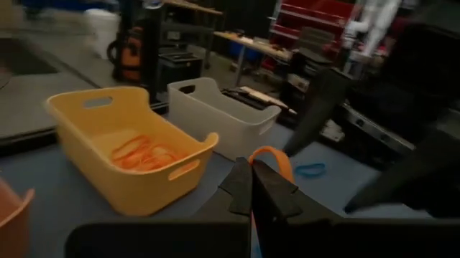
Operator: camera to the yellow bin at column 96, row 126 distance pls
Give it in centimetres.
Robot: The estimated depth of the yellow bin at column 96, row 126 from the camera is 36.6 cm.
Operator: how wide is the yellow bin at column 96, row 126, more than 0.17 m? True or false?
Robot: true
